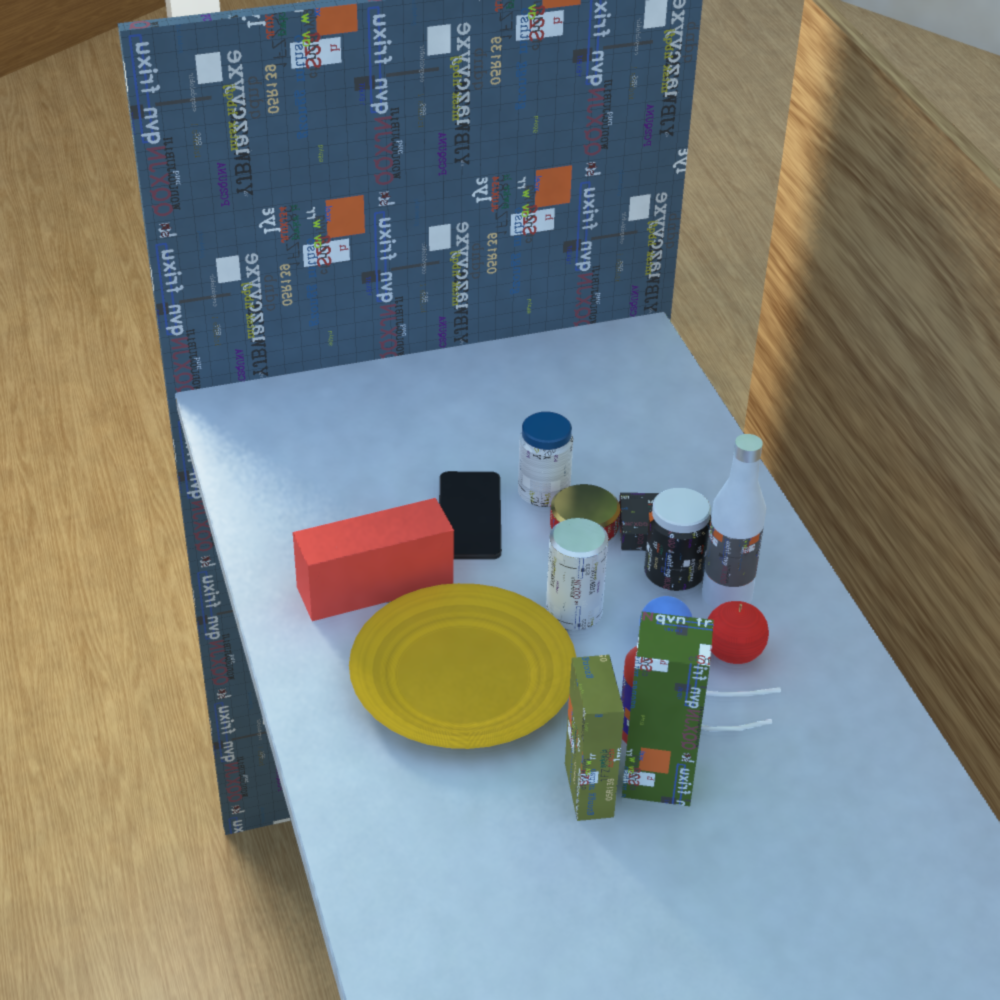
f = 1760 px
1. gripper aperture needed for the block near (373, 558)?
11 centimeters.
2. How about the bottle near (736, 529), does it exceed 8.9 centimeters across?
No.
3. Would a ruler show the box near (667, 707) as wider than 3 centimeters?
Yes.
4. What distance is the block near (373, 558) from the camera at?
201 centimeters.
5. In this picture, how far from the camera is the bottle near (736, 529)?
198 centimeters.
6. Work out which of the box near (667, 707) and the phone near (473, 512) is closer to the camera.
The box.
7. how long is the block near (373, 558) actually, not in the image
19 centimeters.
